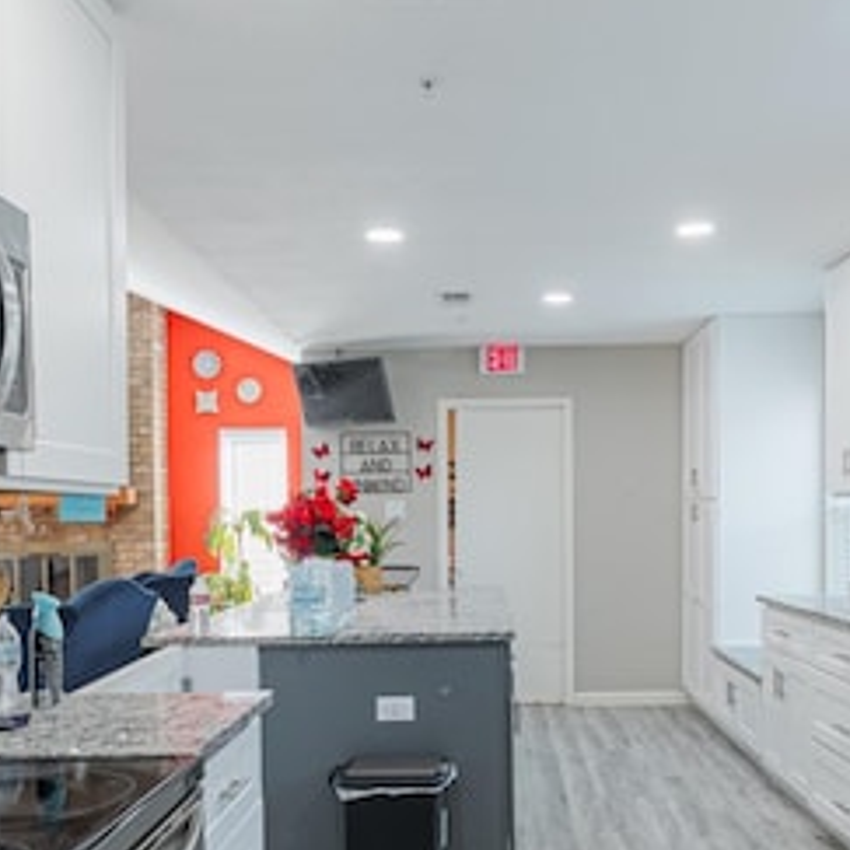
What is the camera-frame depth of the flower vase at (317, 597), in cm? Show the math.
Edges: (320, 557), (320, 636)
Physical size across the line of sight ~ 29.4 cm
Size in pixels = 636 - 557 = 79 px
Focal length ~ 1020 px
Depth = focal length * physical size / size in pixels = 1020 * 29.4 / 79 = 379.6 cm
